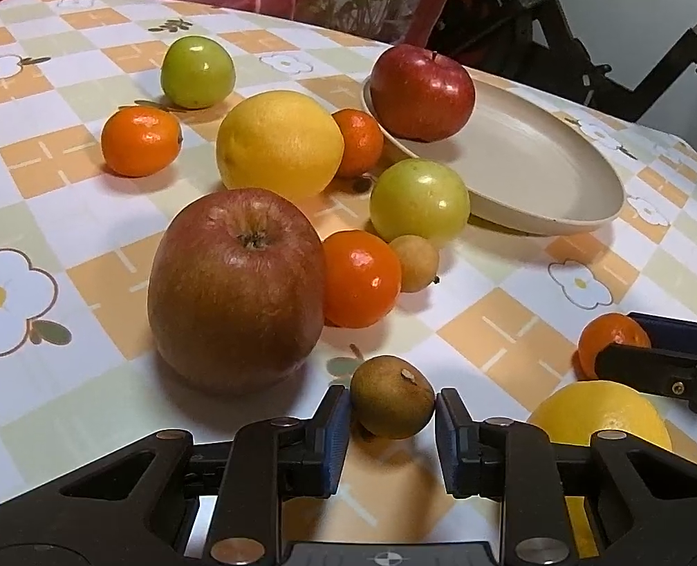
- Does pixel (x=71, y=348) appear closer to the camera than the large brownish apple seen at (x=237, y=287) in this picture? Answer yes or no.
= no
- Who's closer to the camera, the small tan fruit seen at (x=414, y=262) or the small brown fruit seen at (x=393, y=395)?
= small brown fruit
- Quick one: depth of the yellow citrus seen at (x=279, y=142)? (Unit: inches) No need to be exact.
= 9
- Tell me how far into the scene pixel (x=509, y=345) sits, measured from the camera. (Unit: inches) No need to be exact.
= 9
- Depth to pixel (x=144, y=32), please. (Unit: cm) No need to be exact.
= 38
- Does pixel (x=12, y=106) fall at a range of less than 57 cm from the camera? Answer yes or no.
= yes
